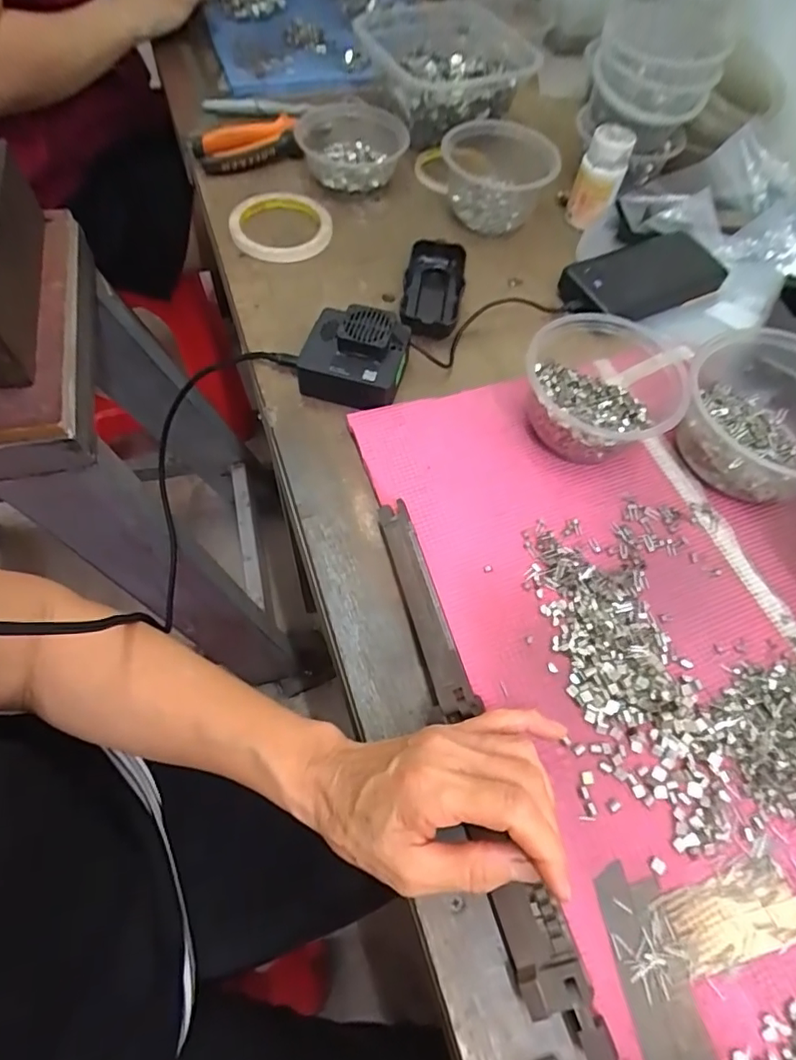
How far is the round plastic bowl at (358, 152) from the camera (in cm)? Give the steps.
Edge pixels: (294, 137), (409, 137)
Real size ≈ 12.3 cm
Size in pixels = 409 - 294 = 115 px
Focal length ≈ 550 px
Depth = focal length * real size / size in pixels = 550 * 12.3 / 115 = 58.8 cm
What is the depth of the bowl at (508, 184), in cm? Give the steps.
Edge pixels: (442, 157), (561, 157)
Real size ≈ 12.1 cm
Size in pixels = 561 - 442 = 119 px
Depth = focal length * real size / size in pixels = 550 * 12.1 / 119 = 55.9 cm
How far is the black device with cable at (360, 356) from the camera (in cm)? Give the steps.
Edge pixels: (297, 357), (407, 356)
Real size ≈ 8.9 cm
Size in pixels = sqrt((407 - 297)^2 + (357 - 356)^2) = 110 px
Depth = focal length * real size / size in pixels = 550 * 8.9 / 110 = 44.5 cm
